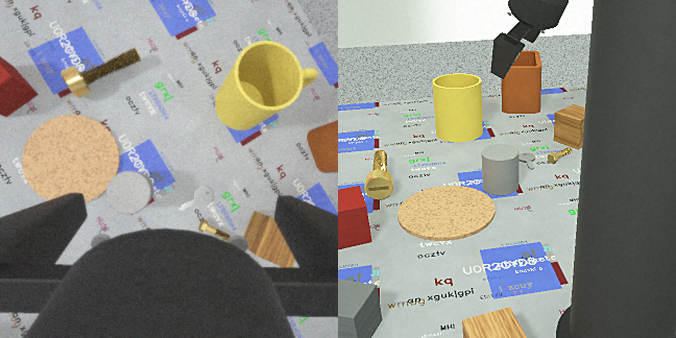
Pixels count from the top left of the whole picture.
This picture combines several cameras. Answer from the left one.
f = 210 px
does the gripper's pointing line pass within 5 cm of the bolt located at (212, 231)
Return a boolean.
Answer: False
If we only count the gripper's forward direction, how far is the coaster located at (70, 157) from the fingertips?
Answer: 12.5 cm.
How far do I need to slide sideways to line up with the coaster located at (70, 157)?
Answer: Left by 12.9 cm.
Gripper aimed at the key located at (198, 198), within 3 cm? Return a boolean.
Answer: False
